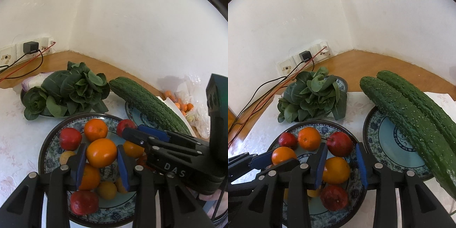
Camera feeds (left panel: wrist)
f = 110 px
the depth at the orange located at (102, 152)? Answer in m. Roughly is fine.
Somewhere near 0.10 m.
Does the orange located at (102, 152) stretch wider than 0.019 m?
yes
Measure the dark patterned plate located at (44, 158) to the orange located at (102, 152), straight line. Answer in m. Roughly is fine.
Close to 0.07 m.
